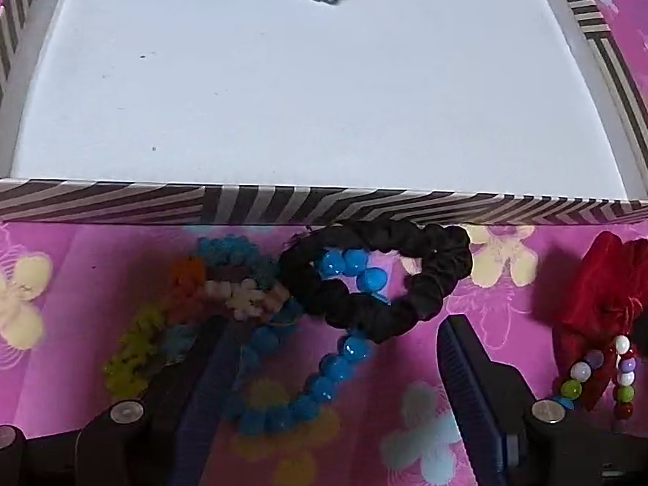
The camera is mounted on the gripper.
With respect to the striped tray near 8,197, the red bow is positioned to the right in the frame.
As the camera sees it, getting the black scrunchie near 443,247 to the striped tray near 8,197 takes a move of 5.4 inches left, 0.7 inches up and 2.5 inches back.
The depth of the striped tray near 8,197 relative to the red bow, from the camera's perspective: closer.
